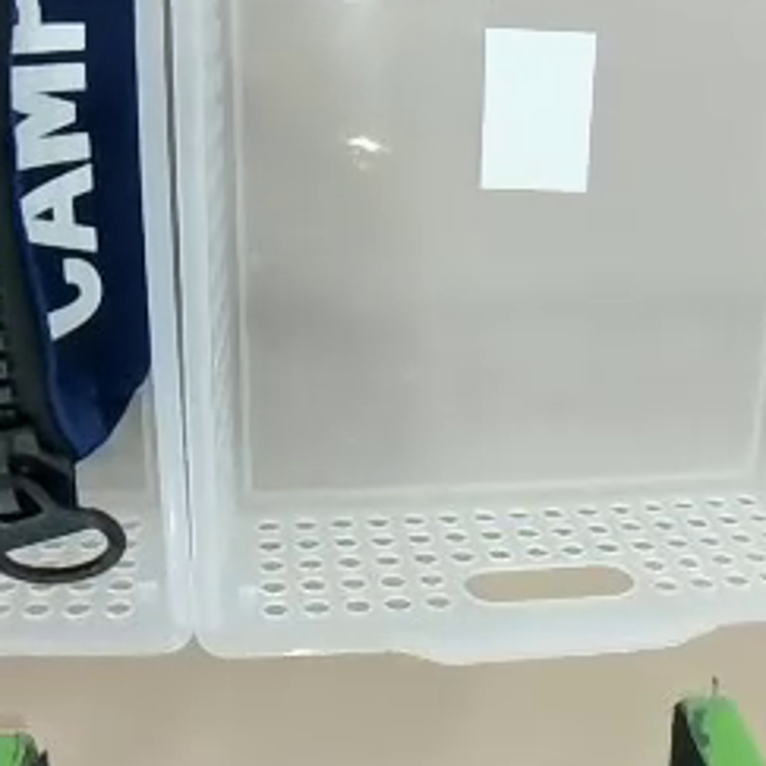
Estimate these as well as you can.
1. Can you tell how far the small white label seen at (540, 67) is from the camera in centimeters? Format: JSON
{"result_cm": 33.8}
2. Please, the length of the small white label seen at (540, 67) in centimeters? Format: JSON
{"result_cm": 4.9}
